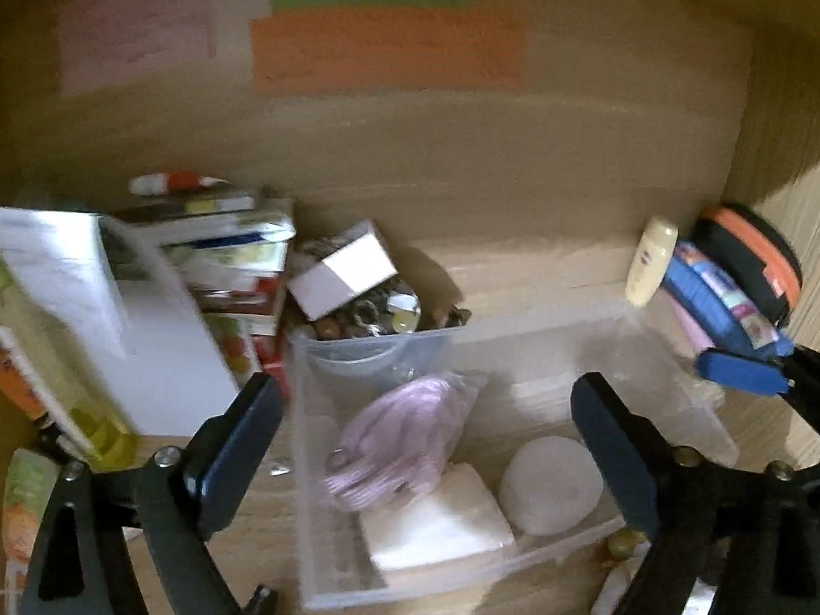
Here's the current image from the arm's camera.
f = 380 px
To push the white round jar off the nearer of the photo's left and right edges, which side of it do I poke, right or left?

Left.

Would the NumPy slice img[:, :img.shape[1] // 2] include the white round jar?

No.

